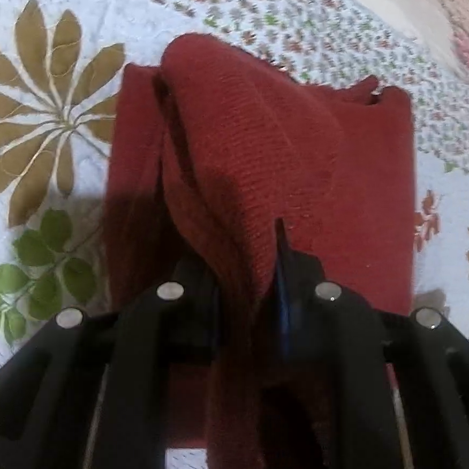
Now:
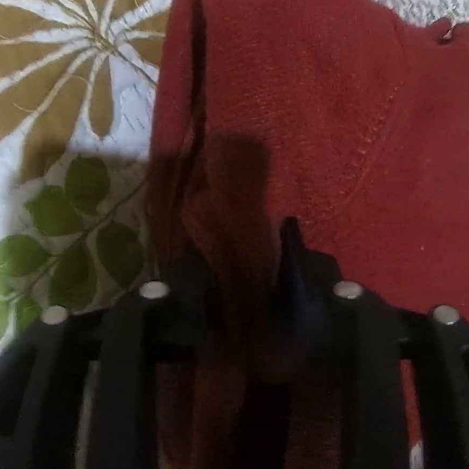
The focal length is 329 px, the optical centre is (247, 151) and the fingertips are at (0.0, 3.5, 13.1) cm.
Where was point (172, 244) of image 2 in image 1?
[124, 272]
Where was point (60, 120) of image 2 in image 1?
[36, 183]
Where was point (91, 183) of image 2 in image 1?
[59, 229]
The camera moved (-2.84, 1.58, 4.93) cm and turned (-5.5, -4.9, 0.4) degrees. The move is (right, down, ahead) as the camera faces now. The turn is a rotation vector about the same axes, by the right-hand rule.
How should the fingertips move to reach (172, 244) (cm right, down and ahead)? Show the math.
Match in image 1: (124, 272)
Lens distortion: too large to triangulate
Depth: about 12.6 cm
Right of the camera: about -3.0 cm
Down from the camera: about 3.7 cm
Offset = (right, down, depth) - fingertips = (-3.0, 3.7, 12.6) - (0.0, 3.5, 13.1) = (-3.0, 0.2, -0.5) cm
Between the fingers? maybe
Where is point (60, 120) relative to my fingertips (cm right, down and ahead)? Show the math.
Match in image 1: (36, 183)
Lens distortion: too large to triangulate
Depth: about 11.6 cm
Right of the camera: about -7.5 cm
Down from the camera: about -1.2 cm
Offset = (right, down, depth) - fingertips = (-7.5, -1.2, 11.6) - (0.0, 3.5, 13.1) = (-7.5, -4.7, -1.5) cm
Between the fingers? no
